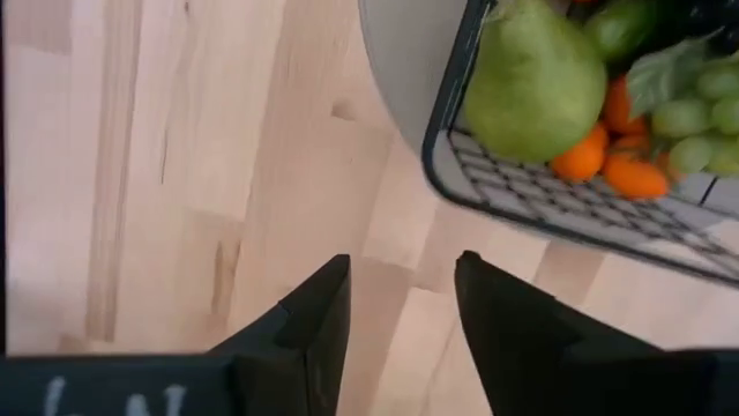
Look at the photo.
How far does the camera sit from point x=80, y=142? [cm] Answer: 27.5 centimetres
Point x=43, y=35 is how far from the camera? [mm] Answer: 255 millimetres
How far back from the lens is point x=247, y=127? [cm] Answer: 27.2 centimetres
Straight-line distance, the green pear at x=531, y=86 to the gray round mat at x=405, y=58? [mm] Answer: 96 millimetres
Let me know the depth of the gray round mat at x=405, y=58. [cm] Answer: 25.8 centimetres
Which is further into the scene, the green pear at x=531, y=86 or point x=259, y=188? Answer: point x=259, y=188
